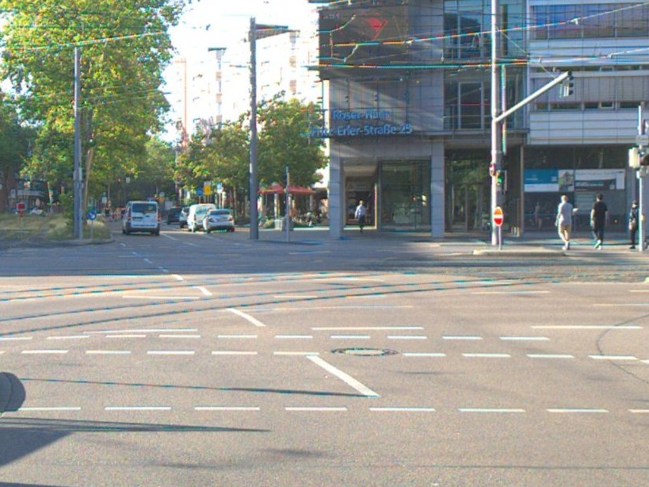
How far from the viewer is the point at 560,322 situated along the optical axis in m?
18.0

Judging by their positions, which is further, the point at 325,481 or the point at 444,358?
the point at 444,358

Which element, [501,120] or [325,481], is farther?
[501,120]

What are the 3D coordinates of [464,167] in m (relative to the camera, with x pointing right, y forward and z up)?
(7.40, 68.82, 3.85)

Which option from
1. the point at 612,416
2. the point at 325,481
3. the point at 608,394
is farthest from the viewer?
the point at 608,394

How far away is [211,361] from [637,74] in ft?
168

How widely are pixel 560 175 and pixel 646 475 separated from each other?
56.9 metres

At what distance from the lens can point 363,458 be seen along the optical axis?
818 cm

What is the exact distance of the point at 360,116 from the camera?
63.2 m

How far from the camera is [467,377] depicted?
12220 millimetres

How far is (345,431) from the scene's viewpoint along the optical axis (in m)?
9.03

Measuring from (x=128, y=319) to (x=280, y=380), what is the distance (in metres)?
7.16

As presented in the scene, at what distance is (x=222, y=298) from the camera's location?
2244 centimetres

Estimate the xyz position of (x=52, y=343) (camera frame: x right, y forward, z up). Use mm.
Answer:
(-3182, 14834, -1127)

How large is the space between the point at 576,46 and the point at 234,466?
55.8 metres

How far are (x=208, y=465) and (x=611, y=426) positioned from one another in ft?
11.2

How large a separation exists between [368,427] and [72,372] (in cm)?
401

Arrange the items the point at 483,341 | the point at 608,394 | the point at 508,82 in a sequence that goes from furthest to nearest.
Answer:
the point at 508,82, the point at 483,341, the point at 608,394

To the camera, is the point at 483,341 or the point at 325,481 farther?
the point at 483,341

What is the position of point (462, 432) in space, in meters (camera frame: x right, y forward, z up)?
(0.96, 9.17, -1.27)

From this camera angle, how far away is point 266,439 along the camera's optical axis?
8.69 metres

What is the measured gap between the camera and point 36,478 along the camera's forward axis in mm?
7394

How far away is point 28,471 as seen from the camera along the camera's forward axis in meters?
7.52
